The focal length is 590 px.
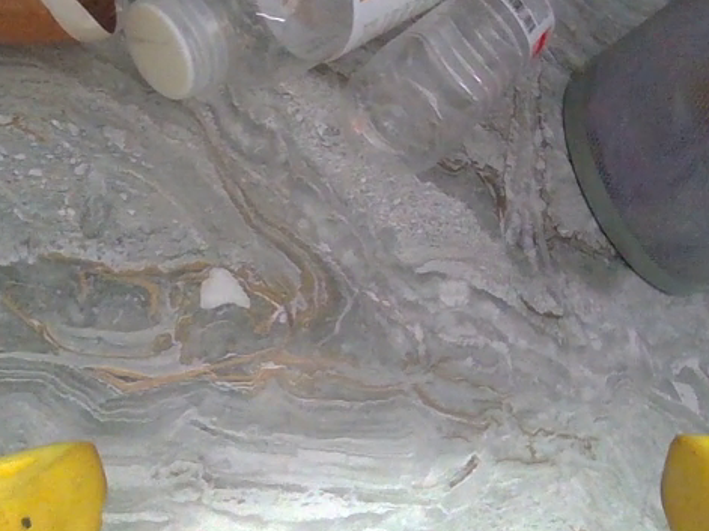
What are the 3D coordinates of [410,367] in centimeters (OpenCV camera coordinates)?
(2.7, 5.0, 29.1)

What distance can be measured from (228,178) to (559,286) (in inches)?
8.97

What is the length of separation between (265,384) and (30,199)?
0.113 metres

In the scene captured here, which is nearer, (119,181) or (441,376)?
(119,181)

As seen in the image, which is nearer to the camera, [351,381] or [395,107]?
[351,381]

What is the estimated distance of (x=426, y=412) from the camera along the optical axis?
289 mm

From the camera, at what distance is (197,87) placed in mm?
232

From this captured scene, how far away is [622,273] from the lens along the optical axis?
0.428m

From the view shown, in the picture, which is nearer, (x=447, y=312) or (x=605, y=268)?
(x=447, y=312)

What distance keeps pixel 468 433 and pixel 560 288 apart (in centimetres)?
13.1

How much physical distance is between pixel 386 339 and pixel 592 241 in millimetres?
209

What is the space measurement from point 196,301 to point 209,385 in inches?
1.33

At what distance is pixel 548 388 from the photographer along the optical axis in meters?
0.345

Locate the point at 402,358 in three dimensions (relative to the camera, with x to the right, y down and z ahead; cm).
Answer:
(2.4, 4.5, 29.0)

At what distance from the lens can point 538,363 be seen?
34.6 cm

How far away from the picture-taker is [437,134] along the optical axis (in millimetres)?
312

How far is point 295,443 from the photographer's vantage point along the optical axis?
0.246 meters

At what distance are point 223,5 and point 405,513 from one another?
0.229m

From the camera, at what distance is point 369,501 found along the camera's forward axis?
25.7 centimetres

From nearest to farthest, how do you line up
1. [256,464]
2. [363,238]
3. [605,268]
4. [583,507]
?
[256,464]
[363,238]
[583,507]
[605,268]

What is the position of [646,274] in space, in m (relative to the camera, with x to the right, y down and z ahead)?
(0.211, 0.006, 0.419)

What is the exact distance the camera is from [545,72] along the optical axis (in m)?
0.451

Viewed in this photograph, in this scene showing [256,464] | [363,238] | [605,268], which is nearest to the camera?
[256,464]
